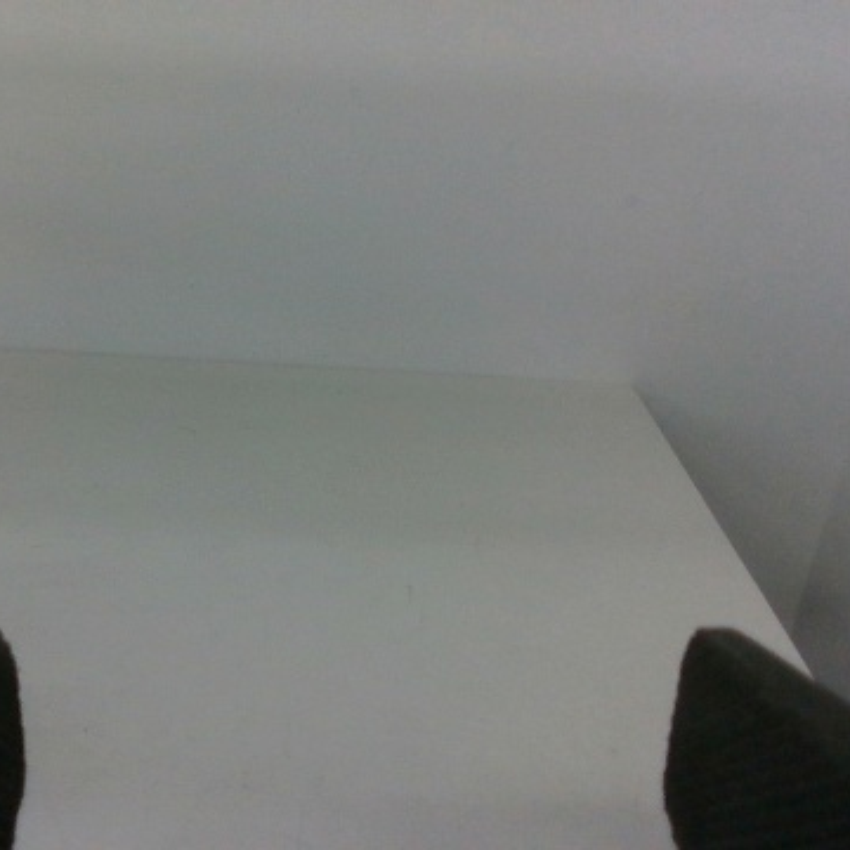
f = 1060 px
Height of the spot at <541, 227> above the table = 3.9 inches
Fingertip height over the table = 7.0 inches
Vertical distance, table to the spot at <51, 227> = 3.2 inches
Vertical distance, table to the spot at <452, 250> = 3.3 inches
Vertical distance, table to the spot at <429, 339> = 1.1 inches
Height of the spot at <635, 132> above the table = 6.1 inches
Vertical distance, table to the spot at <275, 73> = 6.9 inches
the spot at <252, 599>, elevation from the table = 0.0 inches
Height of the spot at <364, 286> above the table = 2.3 inches
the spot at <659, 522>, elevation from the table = 0.0 inches
